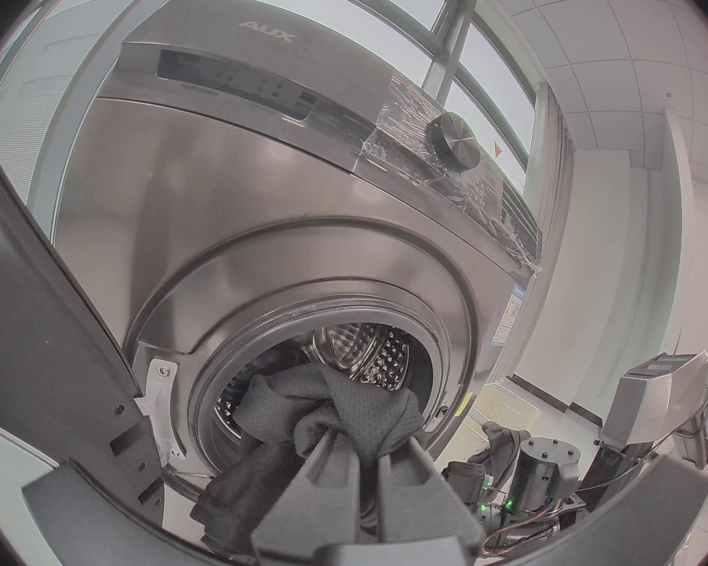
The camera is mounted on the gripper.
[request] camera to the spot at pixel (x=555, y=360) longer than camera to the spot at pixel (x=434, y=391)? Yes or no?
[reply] yes
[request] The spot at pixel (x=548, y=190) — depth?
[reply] It's roughly 1306 mm from the lens.
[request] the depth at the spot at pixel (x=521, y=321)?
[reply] Roughly 1644 mm.
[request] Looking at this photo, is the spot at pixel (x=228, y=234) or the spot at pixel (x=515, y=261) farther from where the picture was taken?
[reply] I'd go with the spot at pixel (x=515, y=261).
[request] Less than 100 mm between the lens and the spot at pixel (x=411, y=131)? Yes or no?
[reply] no
